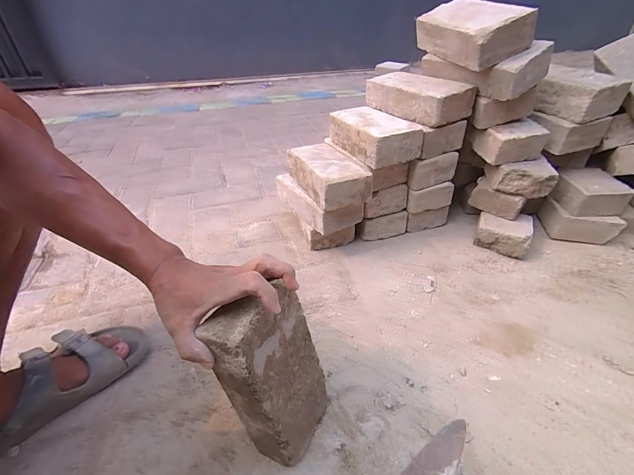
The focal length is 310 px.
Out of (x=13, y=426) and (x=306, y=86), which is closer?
(x=13, y=426)

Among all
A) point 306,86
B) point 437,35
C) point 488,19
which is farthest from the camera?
point 306,86

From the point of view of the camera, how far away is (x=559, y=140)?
61.0 cm

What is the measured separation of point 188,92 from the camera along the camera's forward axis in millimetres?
2060

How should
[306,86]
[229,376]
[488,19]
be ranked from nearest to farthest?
[229,376]
[488,19]
[306,86]

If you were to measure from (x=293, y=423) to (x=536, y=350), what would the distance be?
0.398 meters

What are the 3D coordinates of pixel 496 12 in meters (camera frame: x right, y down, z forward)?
(0.306, -0.383, 0.522)

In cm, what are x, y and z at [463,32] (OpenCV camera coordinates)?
(25.1, -35.2, 52.6)

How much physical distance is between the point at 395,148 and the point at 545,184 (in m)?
0.315

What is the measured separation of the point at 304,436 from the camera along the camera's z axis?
0.377 m

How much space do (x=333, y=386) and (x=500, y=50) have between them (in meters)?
0.609

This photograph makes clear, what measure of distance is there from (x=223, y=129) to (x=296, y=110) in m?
0.404

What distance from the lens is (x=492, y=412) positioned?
41.5 centimetres

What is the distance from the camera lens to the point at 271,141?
1211mm

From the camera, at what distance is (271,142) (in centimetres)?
120.3

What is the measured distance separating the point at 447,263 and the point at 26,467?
0.728 meters

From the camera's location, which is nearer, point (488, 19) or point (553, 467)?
point (553, 467)

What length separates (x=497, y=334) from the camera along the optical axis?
51.1 cm

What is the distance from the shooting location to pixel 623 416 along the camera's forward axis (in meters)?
0.402

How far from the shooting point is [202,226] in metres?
0.803

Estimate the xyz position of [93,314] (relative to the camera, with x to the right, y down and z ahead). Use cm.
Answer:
(-40.6, 14.0, 55.8)

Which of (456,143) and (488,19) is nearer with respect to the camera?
(488,19)

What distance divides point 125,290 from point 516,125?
0.839m
